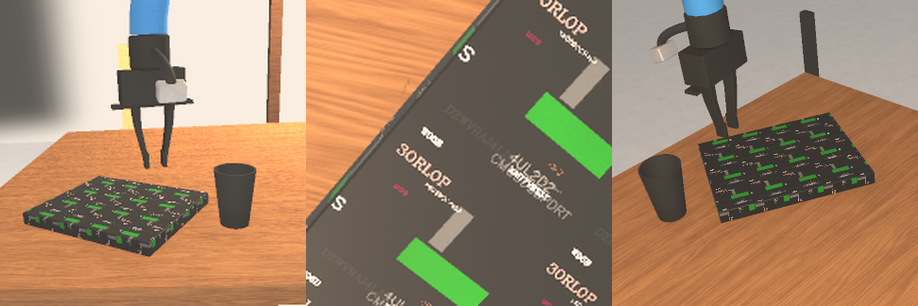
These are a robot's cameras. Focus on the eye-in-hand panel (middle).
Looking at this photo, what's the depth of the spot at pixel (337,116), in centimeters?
22.1 cm

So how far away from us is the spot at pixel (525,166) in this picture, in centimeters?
20.2 cm

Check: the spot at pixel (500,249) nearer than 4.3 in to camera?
no

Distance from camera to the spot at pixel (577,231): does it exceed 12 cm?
yes

